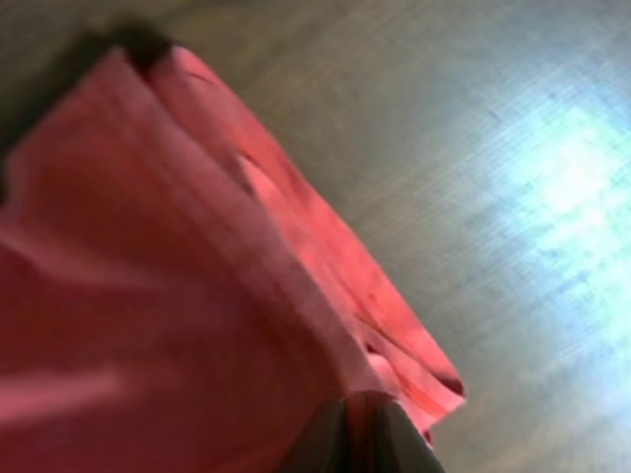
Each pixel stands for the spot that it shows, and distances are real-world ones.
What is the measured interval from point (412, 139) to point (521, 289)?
0.080m

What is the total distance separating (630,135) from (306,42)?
119 millimetres

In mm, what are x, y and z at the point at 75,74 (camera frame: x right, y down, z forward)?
(-69, -46, 150)

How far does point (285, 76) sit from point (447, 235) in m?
0.081

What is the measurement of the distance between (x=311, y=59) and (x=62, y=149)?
7.6cm

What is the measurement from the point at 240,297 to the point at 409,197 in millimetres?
67

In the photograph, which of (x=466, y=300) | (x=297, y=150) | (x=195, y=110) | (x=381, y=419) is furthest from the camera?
(x=466, y=300)

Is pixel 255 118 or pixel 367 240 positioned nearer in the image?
pixel 255 118

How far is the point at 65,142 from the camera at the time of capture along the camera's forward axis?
14.7 cm

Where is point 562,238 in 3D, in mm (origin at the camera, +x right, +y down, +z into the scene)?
(96, 1, 187)

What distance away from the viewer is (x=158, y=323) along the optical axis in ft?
0.547

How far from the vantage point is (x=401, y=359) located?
197 mm

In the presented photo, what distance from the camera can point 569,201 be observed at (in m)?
0.181

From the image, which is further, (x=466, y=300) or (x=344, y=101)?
(x=466, y=300)

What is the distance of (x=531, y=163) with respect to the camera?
17.3 centimetres

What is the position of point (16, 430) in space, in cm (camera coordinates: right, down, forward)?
(-10.3, 6.7, 18.0)

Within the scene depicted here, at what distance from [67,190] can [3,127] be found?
1.10 inches

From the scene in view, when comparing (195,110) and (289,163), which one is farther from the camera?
(289,163)

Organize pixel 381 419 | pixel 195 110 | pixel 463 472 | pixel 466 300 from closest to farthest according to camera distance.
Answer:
pixel 381 419, pixel 195 110, pixel 466 300, pixel 463 472

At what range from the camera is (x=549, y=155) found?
17.2 centimetres

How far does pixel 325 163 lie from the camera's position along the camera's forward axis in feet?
0.548

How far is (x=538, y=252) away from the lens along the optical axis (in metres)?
0.189

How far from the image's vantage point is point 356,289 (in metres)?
0.184
